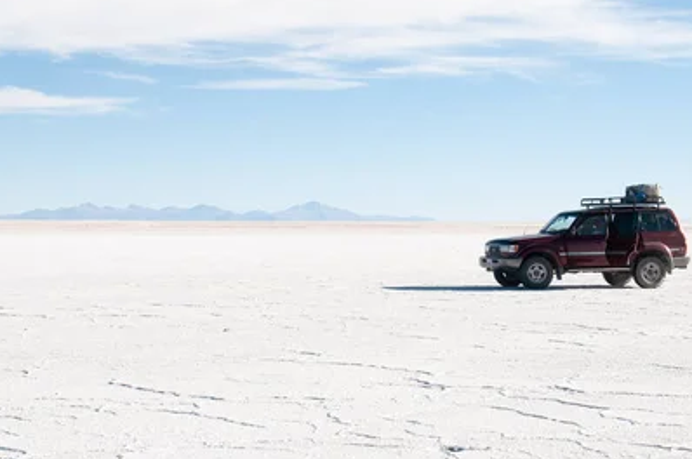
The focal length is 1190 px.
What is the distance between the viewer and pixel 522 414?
31.7ft

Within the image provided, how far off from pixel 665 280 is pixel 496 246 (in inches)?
190

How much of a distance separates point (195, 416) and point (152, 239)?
2523 inches

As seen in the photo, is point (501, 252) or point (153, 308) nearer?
point (153, 308)

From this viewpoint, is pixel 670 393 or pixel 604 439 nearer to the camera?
pixel 604 439

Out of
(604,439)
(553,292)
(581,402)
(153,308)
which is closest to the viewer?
(604,439)

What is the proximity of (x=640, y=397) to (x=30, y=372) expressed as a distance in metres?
6.03

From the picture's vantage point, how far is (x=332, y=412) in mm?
9704

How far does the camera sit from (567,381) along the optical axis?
11.4m

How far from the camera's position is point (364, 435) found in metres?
8.75

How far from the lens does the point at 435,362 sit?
1281 cm

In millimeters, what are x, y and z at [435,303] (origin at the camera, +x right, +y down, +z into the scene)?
(1552, 1282, 20587)

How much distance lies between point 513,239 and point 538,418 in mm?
15413

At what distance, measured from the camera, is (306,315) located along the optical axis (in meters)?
18.1

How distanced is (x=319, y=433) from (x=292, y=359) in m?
4.24

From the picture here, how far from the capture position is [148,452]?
8.16 m

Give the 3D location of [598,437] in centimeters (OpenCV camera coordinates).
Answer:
(186, 153, 874)

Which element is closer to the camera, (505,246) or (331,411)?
(331,411)

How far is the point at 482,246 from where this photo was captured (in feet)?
192

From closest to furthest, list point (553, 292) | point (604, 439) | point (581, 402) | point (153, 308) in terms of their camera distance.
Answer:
1. point (604, 439)
2. point (581, 402)
3. point (153, 308)
4. point (553, 292)

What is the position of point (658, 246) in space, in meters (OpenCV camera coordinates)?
(6.45, 0.34, 24.60)

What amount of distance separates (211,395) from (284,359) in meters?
2.44

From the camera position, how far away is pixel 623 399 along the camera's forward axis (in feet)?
34.3
